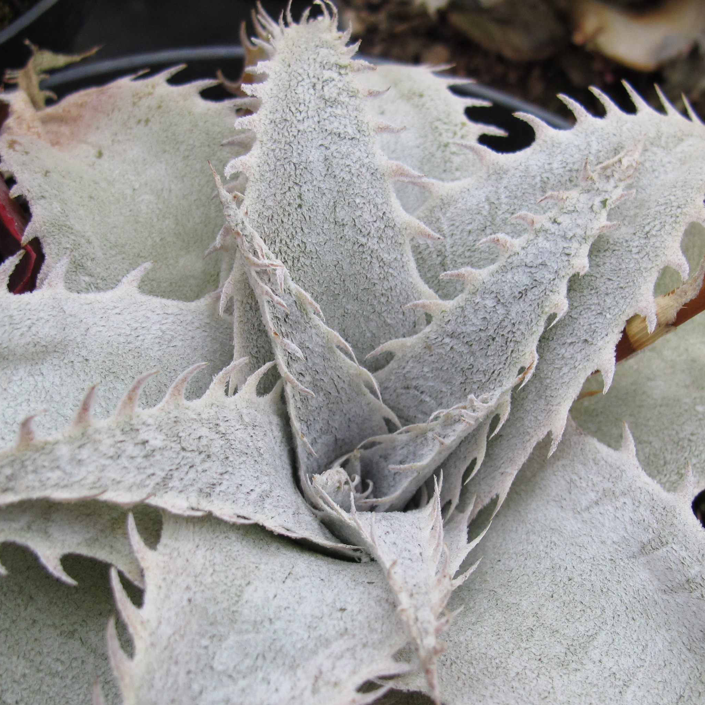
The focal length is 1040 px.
Edge to edge, the furled young leaf at [330, 188] spans 2 centimetres.
In this image, the depth of the furled young leaf at [330, 188] is roughly 12 centimetres.
